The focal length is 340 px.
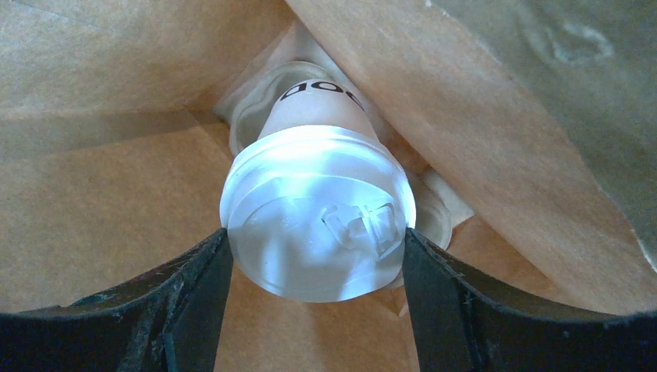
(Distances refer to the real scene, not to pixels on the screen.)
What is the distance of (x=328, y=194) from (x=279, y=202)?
0.72 inches

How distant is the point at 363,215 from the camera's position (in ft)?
0.42

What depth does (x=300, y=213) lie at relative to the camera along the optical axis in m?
0.13

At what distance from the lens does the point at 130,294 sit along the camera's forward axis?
0.08 meters

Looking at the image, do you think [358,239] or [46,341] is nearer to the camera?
[46,341]

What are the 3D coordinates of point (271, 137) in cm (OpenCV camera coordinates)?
(-2.2, -1.9, 12.6)

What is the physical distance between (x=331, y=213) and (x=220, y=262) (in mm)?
44

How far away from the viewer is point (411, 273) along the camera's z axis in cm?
12.9

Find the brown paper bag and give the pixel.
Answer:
(116, 178)

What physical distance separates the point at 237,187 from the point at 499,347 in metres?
0.10

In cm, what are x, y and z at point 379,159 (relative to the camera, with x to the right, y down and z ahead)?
(1.9, -1.1, 12.7)

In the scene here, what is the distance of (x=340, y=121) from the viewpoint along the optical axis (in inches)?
5.73

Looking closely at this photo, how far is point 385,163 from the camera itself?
12.8cm

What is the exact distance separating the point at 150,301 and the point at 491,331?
7.3cm

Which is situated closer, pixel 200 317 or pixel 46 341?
pixel 46 341

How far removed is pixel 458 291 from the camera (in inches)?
3.39

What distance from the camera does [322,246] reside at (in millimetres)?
134

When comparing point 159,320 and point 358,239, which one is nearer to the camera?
point 159,320

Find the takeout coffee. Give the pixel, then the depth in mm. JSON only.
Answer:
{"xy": [318, 209], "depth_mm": 127}
